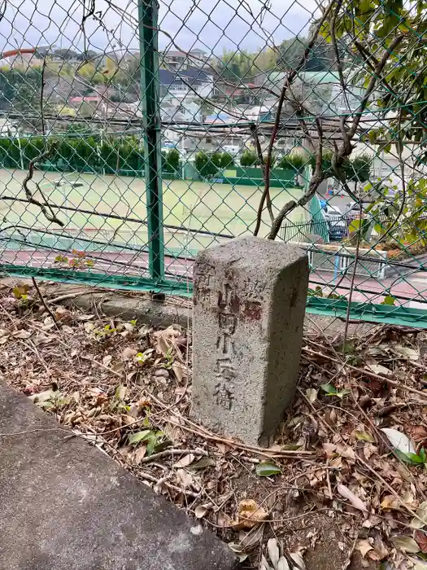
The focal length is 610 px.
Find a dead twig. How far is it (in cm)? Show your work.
Location: (173, 453)
Edges: (139, 462), (206, 451)
Size in the image = √((206 − 139)² + (462 − 451)²) = 68 px
True size ≈ 15.5 cm
Distance = focal length × true size / size in the image = 610 × 15.5 / 68 = 139.0 cm
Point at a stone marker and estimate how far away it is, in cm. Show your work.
Location: (247, 335)
Edges: (239, 437), (255, 238)
Size in the image = √((255 − 239)² + (437 − 238)²) = 200 px
True size ≈ 43.6 cm
Distance = focal length × true size / size in the image = 610 × 43.6 / 200 = 133.0 cm
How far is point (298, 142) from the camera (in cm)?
161.0
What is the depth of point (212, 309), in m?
1.345
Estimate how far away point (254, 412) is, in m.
1.373
